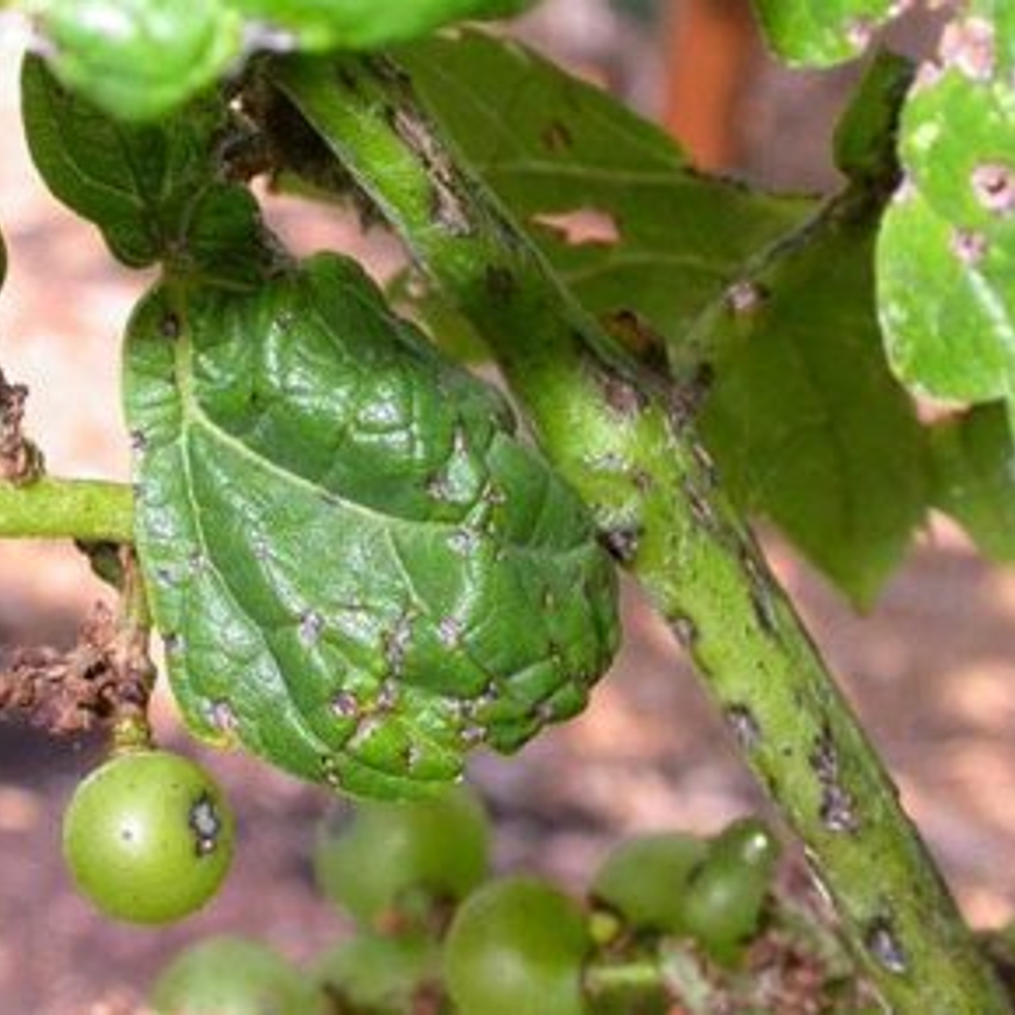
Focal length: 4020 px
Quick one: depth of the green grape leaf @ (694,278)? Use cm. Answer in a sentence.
The green grape leaf @ (694,278) is at a depth of 28.8 cm.
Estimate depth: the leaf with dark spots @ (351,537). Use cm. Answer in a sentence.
From the viewpoint of this photo, the leaf with dark spots @ (351,537) is 21.7 cm away.
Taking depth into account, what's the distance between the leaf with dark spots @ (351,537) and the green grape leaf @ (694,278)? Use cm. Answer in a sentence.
Measured point to point, the leaf with dark spots @ (351,537) and the green grape leaf @ (694,278) are 7.7 cm apart.
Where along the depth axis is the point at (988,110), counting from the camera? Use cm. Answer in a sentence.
The range from the camera to the point at (988,110) is 20.8 cm.
